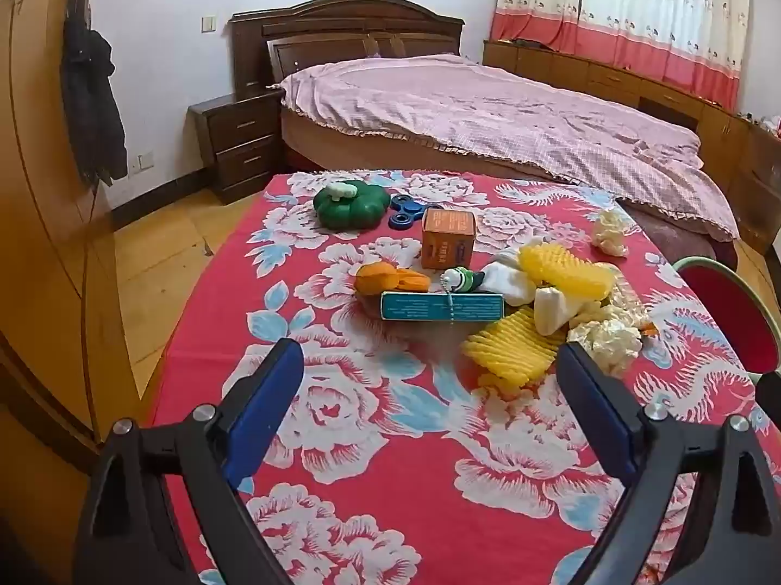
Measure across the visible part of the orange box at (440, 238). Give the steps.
True span ~ 5.0 cm
Edge pixels: (421, 238), (475, 239)
Apparent span = sqrt((475 - 421)**2 + (239 - 238)**2) = 54 px
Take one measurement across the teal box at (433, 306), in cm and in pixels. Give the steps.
True span ~ 9.0 cm
Edge pixels: (379, 306), (504, 308)
Apparent span = sqrt((504 - 379)**2 + (308 - 306)**2) = 125 px
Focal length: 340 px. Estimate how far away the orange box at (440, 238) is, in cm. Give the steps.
Depth = focal length * true span / apparent span = 340 * 5.0 / 54 = 31.5 cm
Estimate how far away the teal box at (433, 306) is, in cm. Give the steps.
Depth = focal length * true span / apparent span = 340 * 9.0 / 125 = 24.5 cm
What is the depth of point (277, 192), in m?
0.451
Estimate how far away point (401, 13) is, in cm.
207.1
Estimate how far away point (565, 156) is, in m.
0.839
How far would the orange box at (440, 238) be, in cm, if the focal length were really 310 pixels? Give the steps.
Depth = focal length * true span / apparent span = 310 * 5.0 / 54 = 28.7 cm
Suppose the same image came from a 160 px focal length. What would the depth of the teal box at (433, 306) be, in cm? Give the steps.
Depth = focal length * true span / apparent span = 160 * 9.0 / 125 = 11.5 cm
